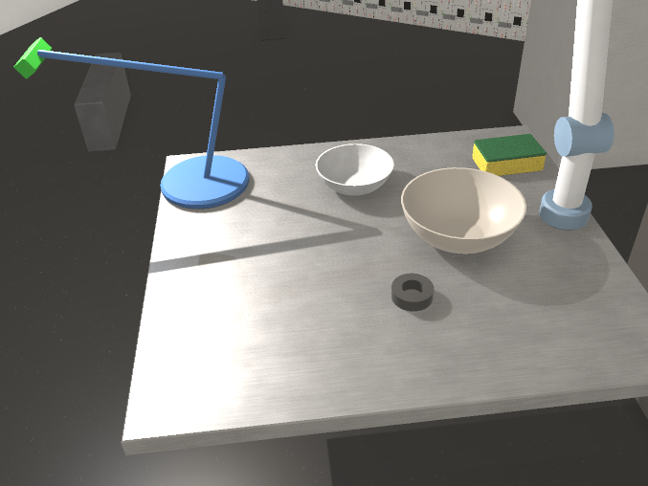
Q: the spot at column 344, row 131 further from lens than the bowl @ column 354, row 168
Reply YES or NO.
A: YES
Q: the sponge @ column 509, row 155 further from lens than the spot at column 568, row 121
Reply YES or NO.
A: YES
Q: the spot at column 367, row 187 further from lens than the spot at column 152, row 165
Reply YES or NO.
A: NO
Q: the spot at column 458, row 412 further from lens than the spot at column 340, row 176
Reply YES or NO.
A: NO
